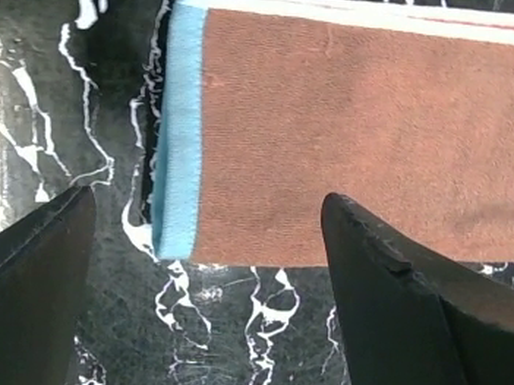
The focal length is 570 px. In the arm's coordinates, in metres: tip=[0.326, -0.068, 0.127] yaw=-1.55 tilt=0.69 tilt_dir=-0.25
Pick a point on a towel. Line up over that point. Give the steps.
Towel: pixel (504, 138)
Where the gripper would land: (160, 131)
Offset right in the image: about 0.179 m
Offset up in the image: about -0.012 m
Image right, in the arm's axes = (cos(yaw), sin(yaw)) = (cos(-1.55), sin(-1.55)) = (0.021, -1.000)
Image up, in the arm's axes = (-sin(yaw), cos(yaw)) = (1.000, 0.021)
Move = offset right * image right + offset up * image up = 0.179 * (0.021, -1.000) + (-0.012) * (1.000, 0.021) = (-0.008, -0.179) m
Goal = tip + move = (0.326, -0.068) + (-0.008, -0.179) = (0.318, -0.247) m
Length of the move = sqrt((-0.008)^2 + (-0.179)^2) = 0.179 m
Lined up before moving (within 0.02 m)? 0.179 >= 0.02, so no
